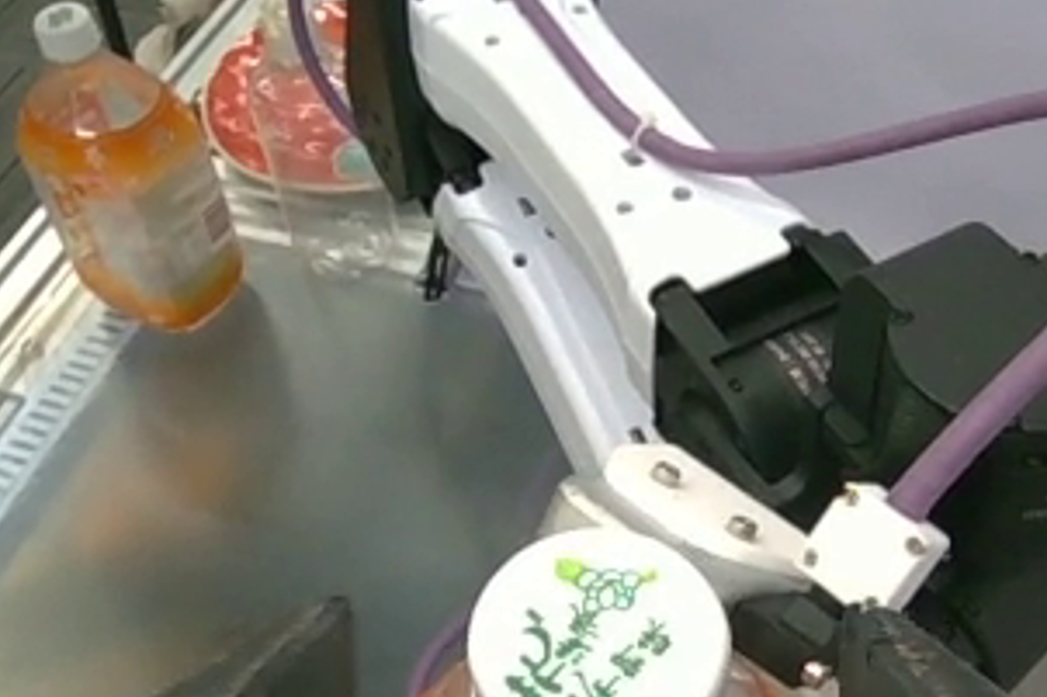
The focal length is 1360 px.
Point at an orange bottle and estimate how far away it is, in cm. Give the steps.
Location: (112, 147)
Opposite edges: (46, 12), (199, 319)
Apparent size = √((199 - 46)² + (319 - 12)²) = 343 px
True size ≈ 19.7 cm
Depth = focal length · true size / apparent size = 1360 · 19.7 / 343 = 78.1 cm
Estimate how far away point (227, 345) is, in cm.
85.2
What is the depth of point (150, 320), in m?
0.844
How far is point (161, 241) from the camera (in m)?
0.792
